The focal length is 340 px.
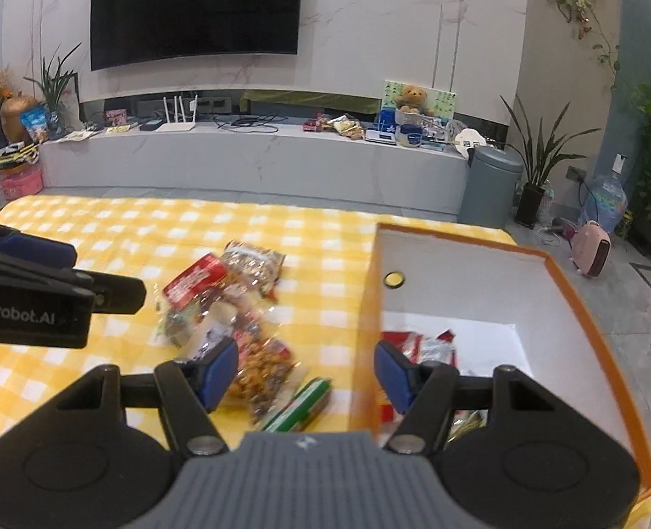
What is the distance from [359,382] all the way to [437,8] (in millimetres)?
1791

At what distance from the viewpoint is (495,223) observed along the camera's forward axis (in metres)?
1.459

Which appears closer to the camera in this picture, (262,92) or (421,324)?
(421,324)

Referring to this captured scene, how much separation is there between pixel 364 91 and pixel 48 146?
73.69 inches

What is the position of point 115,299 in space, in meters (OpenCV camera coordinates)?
(-0.106, 0.018, 0.150)

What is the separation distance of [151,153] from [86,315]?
5.674ft

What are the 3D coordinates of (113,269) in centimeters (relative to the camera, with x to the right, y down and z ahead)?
(-30.0, 0.7, 42.3)

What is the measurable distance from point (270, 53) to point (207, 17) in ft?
1.251

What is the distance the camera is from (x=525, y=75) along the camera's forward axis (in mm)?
1429

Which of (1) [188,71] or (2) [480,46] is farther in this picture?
(1) [188,71]

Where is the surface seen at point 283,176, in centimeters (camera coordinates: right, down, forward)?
(-20.0, -42.2, 160.4)

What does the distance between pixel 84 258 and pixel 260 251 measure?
290mm

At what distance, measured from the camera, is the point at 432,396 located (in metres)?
0.075

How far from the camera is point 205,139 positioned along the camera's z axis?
1.501 metres

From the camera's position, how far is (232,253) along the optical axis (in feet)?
1.344

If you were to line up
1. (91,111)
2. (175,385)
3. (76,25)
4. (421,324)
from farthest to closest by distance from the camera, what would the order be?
(91,111) → (76,25) → (421,324) → (175,385)

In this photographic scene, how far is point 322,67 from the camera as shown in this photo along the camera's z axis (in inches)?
59.95

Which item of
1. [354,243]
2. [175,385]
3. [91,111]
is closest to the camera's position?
[175,385]

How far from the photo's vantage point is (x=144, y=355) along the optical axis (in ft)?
1.028

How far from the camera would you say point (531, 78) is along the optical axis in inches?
56.30

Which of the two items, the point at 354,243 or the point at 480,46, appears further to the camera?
the point at 480,46

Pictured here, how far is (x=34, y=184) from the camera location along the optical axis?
154.2 cm

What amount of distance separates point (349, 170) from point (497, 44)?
1.086 m
